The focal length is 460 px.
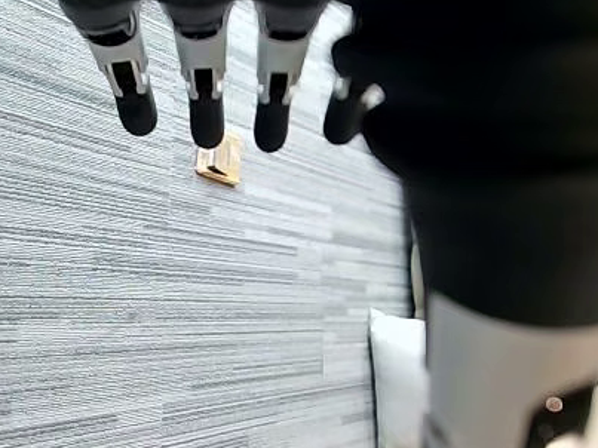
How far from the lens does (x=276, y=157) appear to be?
95.4 cm

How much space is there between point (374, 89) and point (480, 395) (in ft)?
0.188

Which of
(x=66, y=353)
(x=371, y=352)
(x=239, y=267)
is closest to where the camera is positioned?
(x=66, y=353)

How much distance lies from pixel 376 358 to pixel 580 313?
1169 mm

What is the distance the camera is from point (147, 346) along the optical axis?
0.719 metres

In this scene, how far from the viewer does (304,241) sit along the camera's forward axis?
100.0cm

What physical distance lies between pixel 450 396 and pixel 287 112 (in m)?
0.119

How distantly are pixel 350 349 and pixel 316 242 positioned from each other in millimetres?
270

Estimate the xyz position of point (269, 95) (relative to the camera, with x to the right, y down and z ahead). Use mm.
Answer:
(-11, -46, 165)

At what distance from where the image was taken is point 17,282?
23.08 inches

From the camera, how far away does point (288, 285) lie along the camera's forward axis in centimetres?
95.6

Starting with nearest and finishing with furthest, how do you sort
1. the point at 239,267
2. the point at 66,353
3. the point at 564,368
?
the point at 564,368 → the point at 66,353 → the point at 239,267

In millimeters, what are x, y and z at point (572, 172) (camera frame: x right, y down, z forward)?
(33, -6, 59)

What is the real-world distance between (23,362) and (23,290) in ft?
0.303

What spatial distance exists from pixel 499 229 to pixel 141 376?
0.735 metres

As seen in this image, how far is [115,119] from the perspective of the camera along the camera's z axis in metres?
0.700

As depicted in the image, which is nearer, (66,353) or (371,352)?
(66,353)

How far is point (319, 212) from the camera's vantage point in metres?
1.045

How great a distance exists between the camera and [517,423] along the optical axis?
8.4 cm

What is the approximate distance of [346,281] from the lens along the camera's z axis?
109.9cm

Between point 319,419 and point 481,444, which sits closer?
point 481,444

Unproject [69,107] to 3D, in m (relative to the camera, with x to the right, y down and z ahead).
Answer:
(-0.329, -0.166, 0.648)

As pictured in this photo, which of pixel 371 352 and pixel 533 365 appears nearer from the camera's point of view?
pixel 533 365
